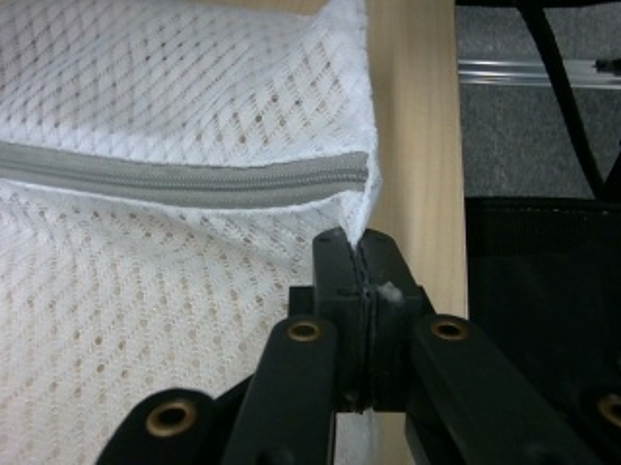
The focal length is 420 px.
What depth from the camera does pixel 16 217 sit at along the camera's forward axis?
14.4 cm

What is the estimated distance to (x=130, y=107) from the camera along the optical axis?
0.16 m

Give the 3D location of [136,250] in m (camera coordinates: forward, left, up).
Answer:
(0.130, 0.054, -0.006)

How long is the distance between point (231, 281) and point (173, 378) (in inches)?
1.16

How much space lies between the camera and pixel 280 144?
0.14m

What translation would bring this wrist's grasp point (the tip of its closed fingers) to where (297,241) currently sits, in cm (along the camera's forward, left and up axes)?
(0.9, 1.5, 0.5)

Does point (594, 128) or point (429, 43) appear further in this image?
point (594, 128)

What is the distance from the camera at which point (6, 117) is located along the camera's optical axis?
168 millimetres

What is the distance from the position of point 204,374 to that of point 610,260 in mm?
203

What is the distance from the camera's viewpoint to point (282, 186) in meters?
0.13

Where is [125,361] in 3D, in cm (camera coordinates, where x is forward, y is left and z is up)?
(10.8, 4.7, -3.3)

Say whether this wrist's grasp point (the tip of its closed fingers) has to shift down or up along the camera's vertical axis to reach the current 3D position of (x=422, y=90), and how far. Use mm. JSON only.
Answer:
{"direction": "up", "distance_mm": 67}

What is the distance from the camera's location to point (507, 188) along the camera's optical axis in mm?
984

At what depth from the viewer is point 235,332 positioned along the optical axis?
0.11 m

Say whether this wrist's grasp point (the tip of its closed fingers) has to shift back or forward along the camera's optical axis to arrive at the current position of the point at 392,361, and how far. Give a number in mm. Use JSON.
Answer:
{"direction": "back", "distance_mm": 40}

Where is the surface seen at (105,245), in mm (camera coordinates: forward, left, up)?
(133, 65, -4)

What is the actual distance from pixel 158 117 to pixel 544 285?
0.606 ft

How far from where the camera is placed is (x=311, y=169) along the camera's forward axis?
0.13 meters

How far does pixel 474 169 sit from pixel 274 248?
100.2 cm

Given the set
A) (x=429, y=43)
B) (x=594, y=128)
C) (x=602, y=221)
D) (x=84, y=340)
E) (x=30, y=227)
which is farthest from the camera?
(x=594, y=128)

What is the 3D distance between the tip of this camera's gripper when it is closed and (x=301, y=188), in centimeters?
2.9

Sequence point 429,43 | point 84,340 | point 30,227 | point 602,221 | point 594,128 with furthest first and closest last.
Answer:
point 594,128 → point 602,221 → point 429,43 → point 30,227 → point 84,340

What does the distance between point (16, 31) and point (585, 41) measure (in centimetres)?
146.4

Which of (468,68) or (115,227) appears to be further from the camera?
(468,68)

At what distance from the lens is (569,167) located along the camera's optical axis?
3.291ft

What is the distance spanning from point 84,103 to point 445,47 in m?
0.15

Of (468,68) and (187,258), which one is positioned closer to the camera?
(187,258)
